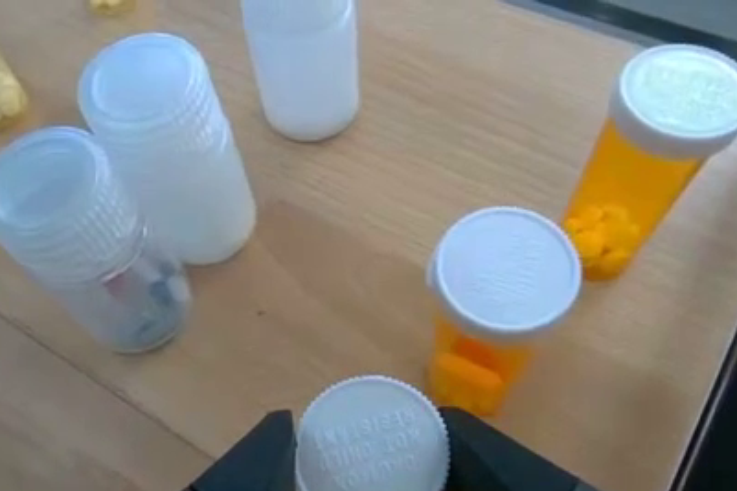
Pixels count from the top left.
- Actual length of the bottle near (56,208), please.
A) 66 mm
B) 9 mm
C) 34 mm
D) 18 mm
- A
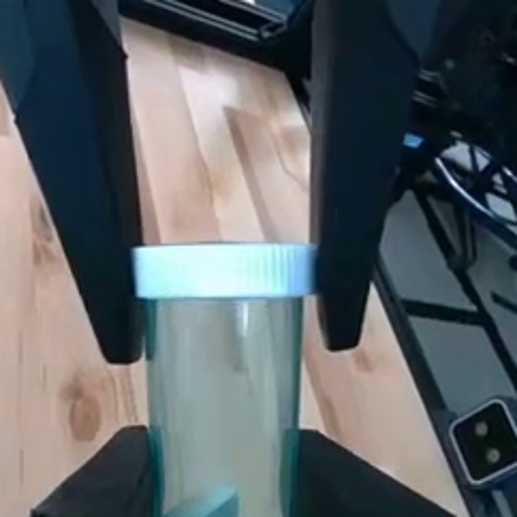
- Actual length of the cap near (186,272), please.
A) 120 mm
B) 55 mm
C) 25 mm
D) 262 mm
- C
